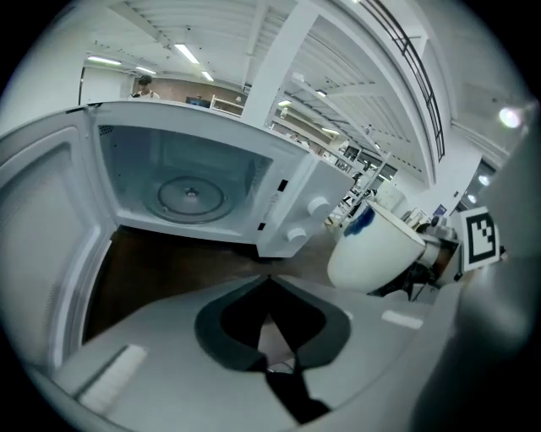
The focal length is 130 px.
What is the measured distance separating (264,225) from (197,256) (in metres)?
0.147

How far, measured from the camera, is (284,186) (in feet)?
0.680

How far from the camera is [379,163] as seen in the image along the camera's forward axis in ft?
13.461

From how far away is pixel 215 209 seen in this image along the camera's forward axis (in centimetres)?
28.8

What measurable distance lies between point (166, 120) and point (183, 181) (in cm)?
23.9

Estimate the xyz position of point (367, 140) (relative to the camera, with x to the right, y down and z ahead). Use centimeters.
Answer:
(128.4, -99.0, 127.5)

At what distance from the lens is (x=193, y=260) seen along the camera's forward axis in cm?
21.4

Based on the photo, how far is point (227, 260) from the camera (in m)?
0.247

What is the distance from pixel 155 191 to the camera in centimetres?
24.0

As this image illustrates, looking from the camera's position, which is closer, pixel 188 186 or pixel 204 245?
pixel 204 245

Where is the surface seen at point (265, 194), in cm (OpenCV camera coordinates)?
(-0.5, -3.7, 21.4)

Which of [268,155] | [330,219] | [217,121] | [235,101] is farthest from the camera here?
[235,101]

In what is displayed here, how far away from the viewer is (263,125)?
965 mm

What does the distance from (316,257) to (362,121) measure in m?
4.376

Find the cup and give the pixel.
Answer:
[375,249]

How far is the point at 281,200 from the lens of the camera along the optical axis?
219 mm

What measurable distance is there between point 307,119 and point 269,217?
6474 millimetres

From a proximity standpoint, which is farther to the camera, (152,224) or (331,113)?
(331,113)
